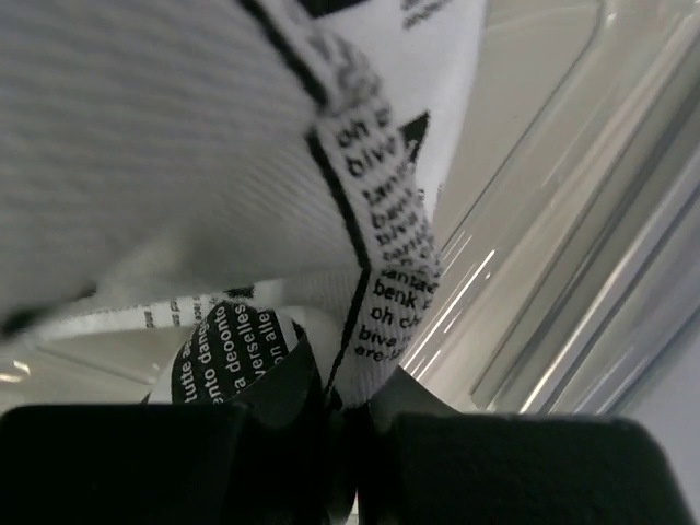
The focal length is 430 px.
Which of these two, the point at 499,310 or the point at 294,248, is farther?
the point at 499,310

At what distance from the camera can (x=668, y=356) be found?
23.7cm

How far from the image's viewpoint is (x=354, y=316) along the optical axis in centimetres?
7.8

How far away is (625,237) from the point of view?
237 mm

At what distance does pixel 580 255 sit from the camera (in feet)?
0.839

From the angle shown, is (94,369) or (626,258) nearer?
(94,369)

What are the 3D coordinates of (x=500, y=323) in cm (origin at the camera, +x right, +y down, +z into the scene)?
(9.6, 3.6, 27.3)

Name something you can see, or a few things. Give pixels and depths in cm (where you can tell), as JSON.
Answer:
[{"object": "trousers", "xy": [219, 164]}, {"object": "bin wall", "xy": [569, 273], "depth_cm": 25.9}]

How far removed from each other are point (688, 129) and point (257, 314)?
0.793 ft

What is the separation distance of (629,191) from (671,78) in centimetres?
6.2

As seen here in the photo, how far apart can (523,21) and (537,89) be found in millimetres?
33

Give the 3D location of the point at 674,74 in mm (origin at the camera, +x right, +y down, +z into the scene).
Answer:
(175, -103, 228)

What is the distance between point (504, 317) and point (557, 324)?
0.100ft

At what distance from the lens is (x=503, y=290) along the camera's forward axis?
0.263m

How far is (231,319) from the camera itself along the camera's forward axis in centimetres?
14.4

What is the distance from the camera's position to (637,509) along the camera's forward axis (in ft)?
0.097

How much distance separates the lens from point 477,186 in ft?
0.754

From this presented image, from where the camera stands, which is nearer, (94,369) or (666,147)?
(94,369)
